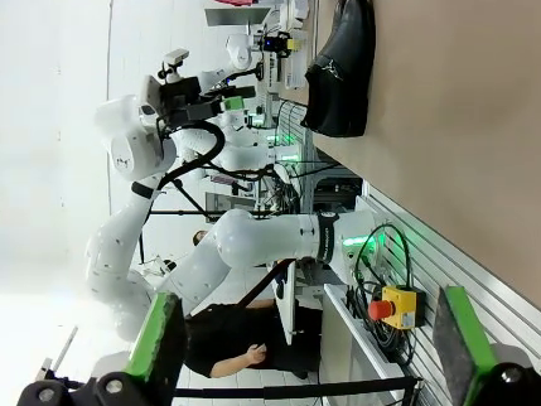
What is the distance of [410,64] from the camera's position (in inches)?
23.64

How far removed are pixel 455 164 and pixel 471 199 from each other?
5.4 cm

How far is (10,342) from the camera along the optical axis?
3.16 metres

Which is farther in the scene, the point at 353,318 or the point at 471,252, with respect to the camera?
the point at 353,318

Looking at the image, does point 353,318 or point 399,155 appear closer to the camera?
point 399,155

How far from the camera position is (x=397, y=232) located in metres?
0.98

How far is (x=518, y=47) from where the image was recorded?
0.35 m

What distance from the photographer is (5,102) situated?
4.02 metres

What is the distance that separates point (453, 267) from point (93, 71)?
167.22 inches

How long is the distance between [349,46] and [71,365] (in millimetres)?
3223

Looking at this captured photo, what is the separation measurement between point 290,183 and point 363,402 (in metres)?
1.46

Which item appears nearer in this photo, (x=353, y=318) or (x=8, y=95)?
(x=353, y=318)

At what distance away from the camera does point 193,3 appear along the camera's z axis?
4.28 metres

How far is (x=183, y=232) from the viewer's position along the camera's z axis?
4.62 metres

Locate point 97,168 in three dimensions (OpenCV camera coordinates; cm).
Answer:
(-174.6, -33.2, 437.8)

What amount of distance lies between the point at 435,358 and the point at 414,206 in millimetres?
367

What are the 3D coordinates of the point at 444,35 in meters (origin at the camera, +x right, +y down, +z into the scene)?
(0.208, -0.199, 0.494)

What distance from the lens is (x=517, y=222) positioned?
367 mm

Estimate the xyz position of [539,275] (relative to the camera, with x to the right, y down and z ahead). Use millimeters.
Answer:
(223, 64, 333)

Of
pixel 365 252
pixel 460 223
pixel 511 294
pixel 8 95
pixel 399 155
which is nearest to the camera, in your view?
pixel 460 223

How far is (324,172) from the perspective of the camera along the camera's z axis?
2.12m

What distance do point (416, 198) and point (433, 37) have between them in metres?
0.21

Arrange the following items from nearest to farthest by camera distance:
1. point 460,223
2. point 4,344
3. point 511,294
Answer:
point 460,223, point 511,294, point 4,344
